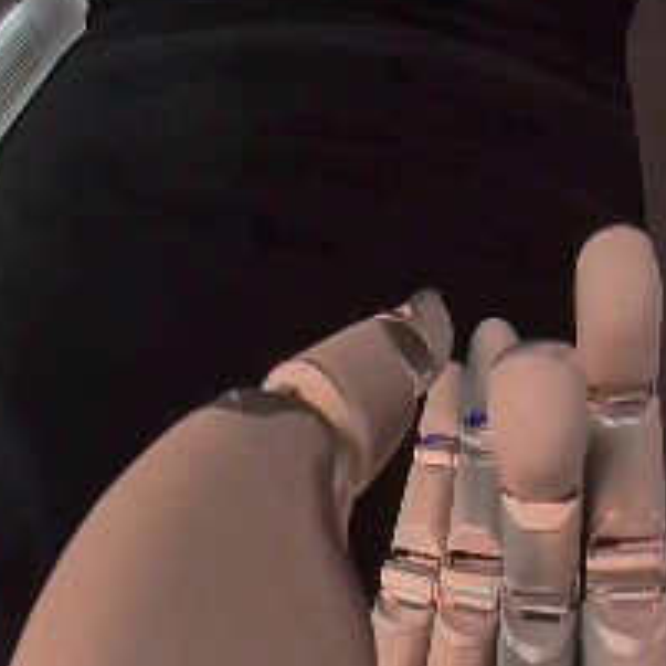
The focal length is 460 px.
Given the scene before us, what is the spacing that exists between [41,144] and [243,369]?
2.683 ft

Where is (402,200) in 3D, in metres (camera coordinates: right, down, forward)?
(0.109, -0.173, 0.723)

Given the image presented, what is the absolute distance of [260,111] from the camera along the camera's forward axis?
86.5 cm

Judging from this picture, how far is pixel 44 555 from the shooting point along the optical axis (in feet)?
1.865

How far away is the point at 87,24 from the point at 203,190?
2.799ft

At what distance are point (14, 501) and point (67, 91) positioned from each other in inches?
35.06

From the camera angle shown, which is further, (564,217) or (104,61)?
(104,61)

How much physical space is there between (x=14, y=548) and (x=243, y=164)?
2.151 ft

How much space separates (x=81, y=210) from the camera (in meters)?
0.846

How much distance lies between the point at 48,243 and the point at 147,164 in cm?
24.0

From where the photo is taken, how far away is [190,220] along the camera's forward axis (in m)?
0.774

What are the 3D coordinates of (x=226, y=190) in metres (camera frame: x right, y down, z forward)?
(-0.183, -0.206, 0.788)

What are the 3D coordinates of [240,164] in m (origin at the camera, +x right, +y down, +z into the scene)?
(-0.165, -0.251, 0.810)

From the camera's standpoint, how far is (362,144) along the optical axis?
0.786 metres

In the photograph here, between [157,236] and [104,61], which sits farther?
[104,61]

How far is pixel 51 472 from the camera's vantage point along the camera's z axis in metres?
0.622

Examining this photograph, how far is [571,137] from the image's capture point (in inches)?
29.33

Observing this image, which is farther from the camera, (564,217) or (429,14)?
(429,14)

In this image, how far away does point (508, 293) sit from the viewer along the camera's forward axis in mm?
635

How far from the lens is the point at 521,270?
64.7 centimetres

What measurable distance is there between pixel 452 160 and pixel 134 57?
831mm
